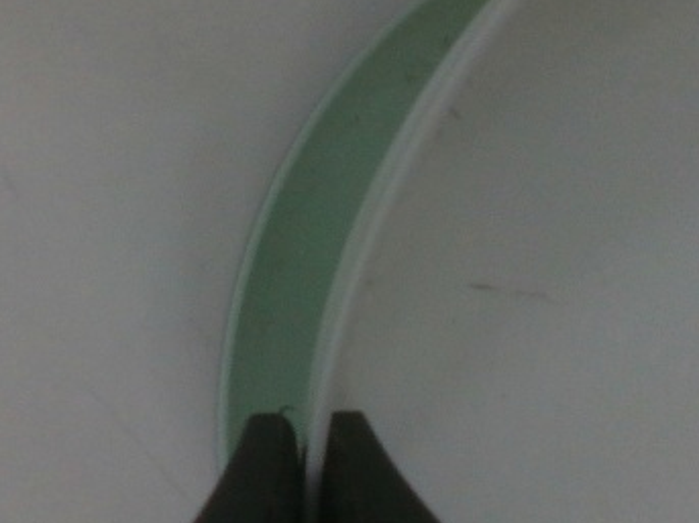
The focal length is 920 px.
Q1. depth of point 516,273
In inches, please. Roughly is fine. Digits only.
A1. 6

Q2. Distance between point 697,180 and the green bowl located at 298,230 please
In inches, please. Roughly is fine. Digits only.
A2. 3

Q3. What's the camera depth reading for the green bowl located at 298,230, in inches? Roughly is fine. Digits only.
A3. 7

Q4. What's the depth to point 697,180, in inches? Roughly is fine. Digits only.
A4. 6

Q5. Estimate the camera's range to point 62,412. In inches, please. Roughly is fine. Digits only.
A5. 7

Q6. Find the distance between point 516,273 and point 43,340. In inches, please. Roughly is fine. Digits only.
A6. 4

Q7. Please verify whether the lens is less than 5 in from point 70,318.
A7. no

Q8. Tell me the distance from the camera to point 665,389. In inches, please. Roughly is fine. Digits only.
A8. 6

